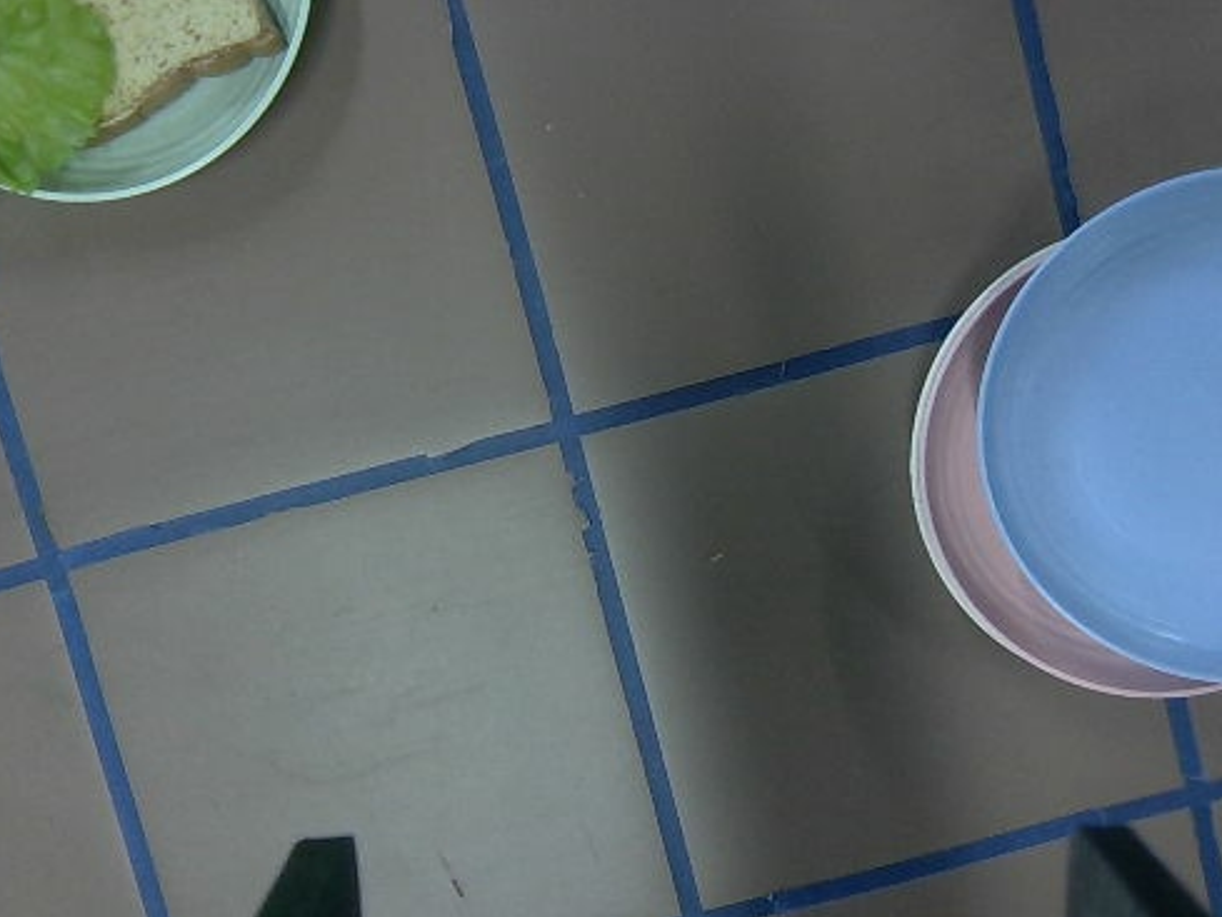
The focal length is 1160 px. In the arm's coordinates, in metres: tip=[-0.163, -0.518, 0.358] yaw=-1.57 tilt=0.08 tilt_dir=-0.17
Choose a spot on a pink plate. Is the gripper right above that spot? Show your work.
Pink plate: at (973, 560)
Where the gripper would land: (640, 539)
Offset right in the image ≈ 0.147 m
Offset up in the image ≈ -0.011 m
Image right, in the arm's axes = (cos(yaw), sin(yaw)) = (cos(-1.57), sin(-1.57)) = (0.001, -1.000)
Image up, in the arm's axes = (-sin(yaw), cos(yaw)) = (1.000, 0.001)
Move = offset right × image right + offset up × image up = 0.147 × (0.001, -1.000) + (-0.011) × (1.000, 0.001) = (-0.011, -0.147) m
New position = tip + move = (-0.163, -0.518) + (-0.011, -0.147) = (-0.174, -0.665) m
Distance to move = √((-0.011)² + (-0.147)²) = 0.147 m
Lined up (within 0.02 m)? 0.147 ≥ 0.02, so no
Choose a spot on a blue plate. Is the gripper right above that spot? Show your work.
Blue plate: at (1195, 386)
Where the gripper would land: (640, 539)
Offset right in the image ≈ 0.249 m
Offset up in the image ≈ 0.064 m
Image right, in the arm's axes = (cos(yaw), sin(yaw)) = (cos(-1.57), sin(-1.57)) = (0.001, -1.000)
Image up, in the arm's axes = (-sin(yaw), cos(yaw)) = (1.000, 0.001)
Move = offset right × image right + offset up × image up = 0.249 × (0.001, -1.000) + 0.064 × (1.000, 0.001) = (0.064, -0.249) m
New position = tip + move = (-0.163, -0.518) + (0.064, -0.249) = (-0.099, -0.767) m
Distance to move = √(0.064² + (-0.249)²) = 0.257 m
Lined up (within 0.02 m)? 0.257 ≥ 0.02, so no
